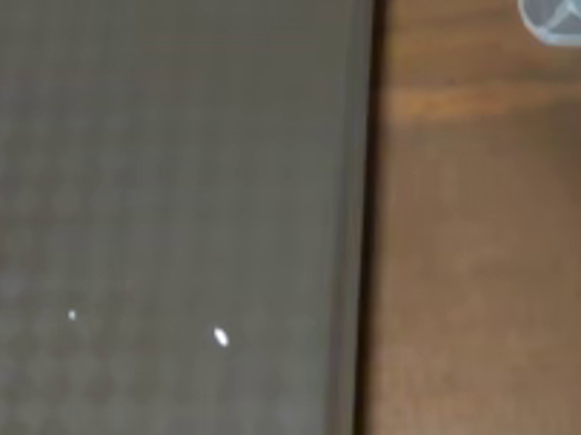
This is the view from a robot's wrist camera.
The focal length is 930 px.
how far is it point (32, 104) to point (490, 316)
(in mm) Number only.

224

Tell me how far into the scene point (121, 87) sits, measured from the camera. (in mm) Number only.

427

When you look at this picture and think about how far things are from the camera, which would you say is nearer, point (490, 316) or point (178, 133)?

point (490, 316)

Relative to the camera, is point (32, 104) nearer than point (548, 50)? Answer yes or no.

no

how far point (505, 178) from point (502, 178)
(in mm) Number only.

1

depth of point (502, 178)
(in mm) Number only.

362

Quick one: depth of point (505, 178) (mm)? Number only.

362

